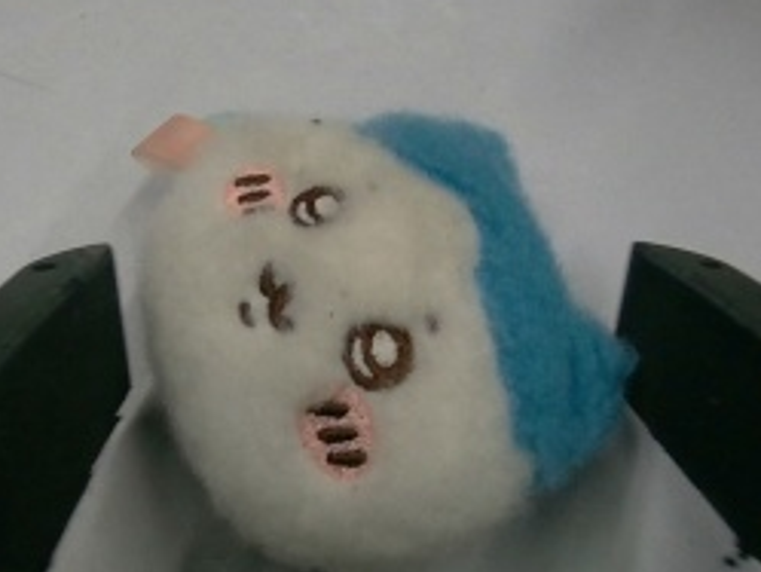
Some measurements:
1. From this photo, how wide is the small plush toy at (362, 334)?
5.2 cm
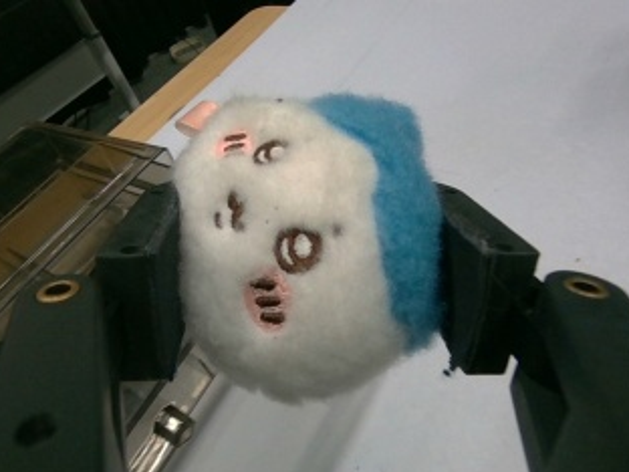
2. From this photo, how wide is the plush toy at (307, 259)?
4.8 cm
